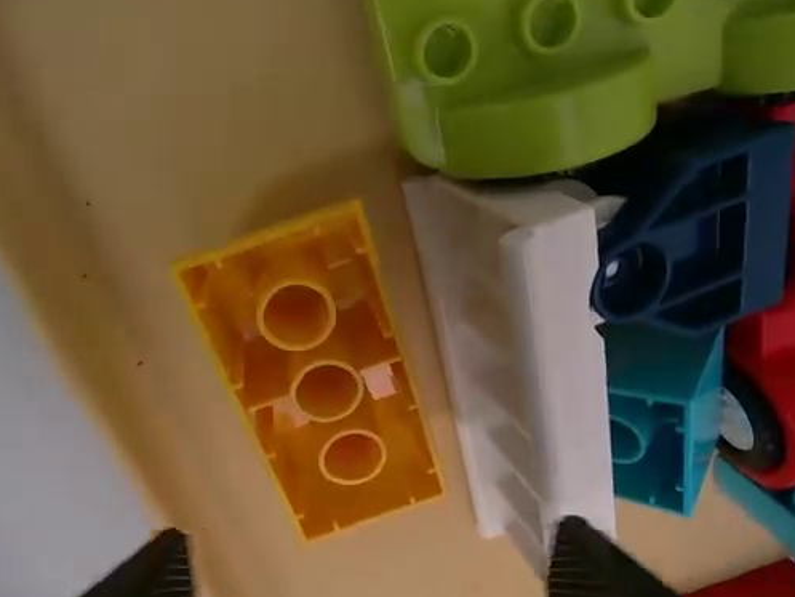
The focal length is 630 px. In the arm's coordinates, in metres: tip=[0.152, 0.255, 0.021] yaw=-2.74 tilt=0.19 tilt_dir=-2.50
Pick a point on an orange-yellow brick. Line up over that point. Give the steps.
Orange-yellow brick: at (327, 394)
Spot straight below the gripper: (341, 441)
Gap right in the image ~ -0.002 m
Gap up in the image ~ 0.010 m
Image right, in the arm's axes = (cos(yaw), sin(yaw)) = (cos(-2.74), sin(-2.74)) = (-0.920, -0.391)
Image up, in the arm's axes = (-sin(yaw), cos(yaw)) = (0.391, -0.920)
Move = gap right * image right + gap up * image up = -0.002 * (-0.920, -0.391) + 0.010 * (0.391, -0.920) = (0.006, -0.008) m
Goal = tip + move = (0.152, 0.255) + (0.006, -0.008) = (0.158, 0.247) m
Distance to move = sqrt(0.006**2 + (-0.008)**2) = 0.010 m
Lined up already (within 0.02 m)? 0.010 < 0.02, so yes
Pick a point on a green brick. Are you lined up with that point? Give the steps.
Green brick: at (531, 53)
Spot straight below the gripper: (341, 441)
Gap right in the image ~ 0.031 m
Gap up in the image ~ 0.070 m
Image right, in the arm's axes = (cos(yaw), sin(yaw)) = (cos(-2.74), sin(-2.74)) = (-0.920, -0.391)
Image up, in the arm's axes = (-sin(yaw), cos(yaw)) = (0.391, -0.920)
Move = gap right * image right + gap up * image up = 0.031 * (-0.920, -0.391) + 0.070 * (0.391, -0.920) = (-0.001, -0.077) m
Goal = tip + move = (0.152, 0.255) + (-0.001, -0.077) = (0.151, 0.178) m
Distance to move = sqrt((-0.001)**2 + (-0.077)**2) = 0.077 m
Lined up (within 0.02 m)? 0.077 >= 0.02, so no
